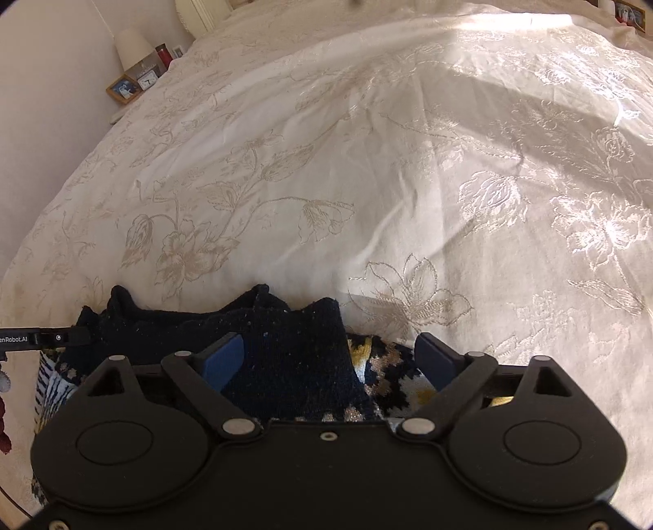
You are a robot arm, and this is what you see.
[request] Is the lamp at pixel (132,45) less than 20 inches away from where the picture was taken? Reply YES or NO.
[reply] NO
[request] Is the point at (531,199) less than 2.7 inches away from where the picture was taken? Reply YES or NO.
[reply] NO
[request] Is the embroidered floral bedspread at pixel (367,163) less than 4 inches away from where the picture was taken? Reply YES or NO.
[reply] NO
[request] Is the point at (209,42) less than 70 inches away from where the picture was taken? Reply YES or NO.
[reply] YES
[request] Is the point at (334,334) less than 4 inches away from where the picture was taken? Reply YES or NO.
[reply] NO
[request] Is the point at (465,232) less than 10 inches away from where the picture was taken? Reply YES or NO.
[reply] YES
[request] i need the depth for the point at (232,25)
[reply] roughly 31.8 inches
